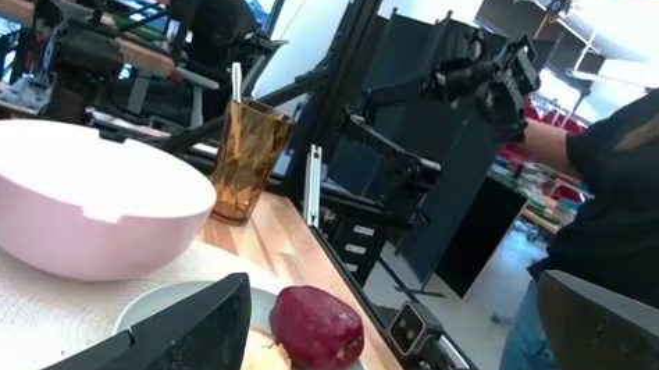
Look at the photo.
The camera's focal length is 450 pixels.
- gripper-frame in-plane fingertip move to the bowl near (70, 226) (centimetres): 20.4 left and 5.5 down
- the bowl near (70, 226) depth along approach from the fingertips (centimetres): 18.5
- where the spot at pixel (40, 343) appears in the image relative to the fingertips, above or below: below
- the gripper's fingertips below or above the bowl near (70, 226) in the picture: below
